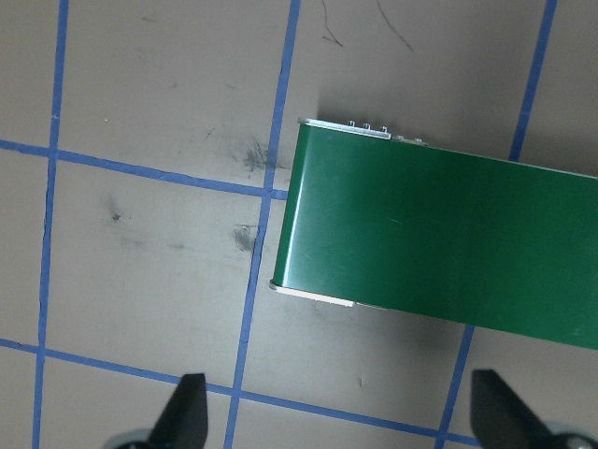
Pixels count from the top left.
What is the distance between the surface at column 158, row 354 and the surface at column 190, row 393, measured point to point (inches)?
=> 16.4 in.
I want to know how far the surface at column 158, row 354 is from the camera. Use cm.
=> 50.7 cm.
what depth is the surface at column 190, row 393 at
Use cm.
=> 12.8 cm.
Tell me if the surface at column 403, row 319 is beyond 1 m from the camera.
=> No.
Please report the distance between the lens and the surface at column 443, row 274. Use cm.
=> 38.9 cm.
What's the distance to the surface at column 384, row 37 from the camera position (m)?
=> 0.429 m.
